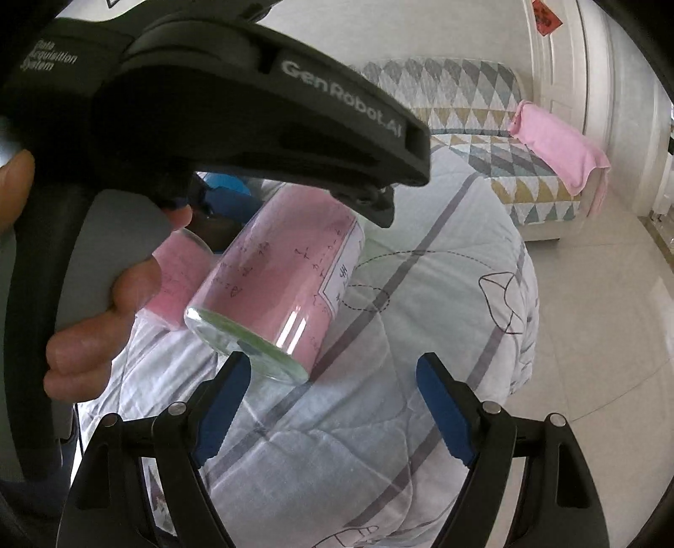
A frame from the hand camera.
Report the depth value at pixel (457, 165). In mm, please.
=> About 229 millimeters.
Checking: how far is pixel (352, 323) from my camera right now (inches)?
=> About 5.7 inches.
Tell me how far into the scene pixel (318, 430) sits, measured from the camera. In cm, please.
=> About 11.2 centimeters.
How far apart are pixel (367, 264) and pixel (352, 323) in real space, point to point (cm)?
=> About 4.5 centimeters.
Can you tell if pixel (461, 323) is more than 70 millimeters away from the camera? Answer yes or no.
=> Yes.
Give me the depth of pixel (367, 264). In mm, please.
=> About 172 millimeters.
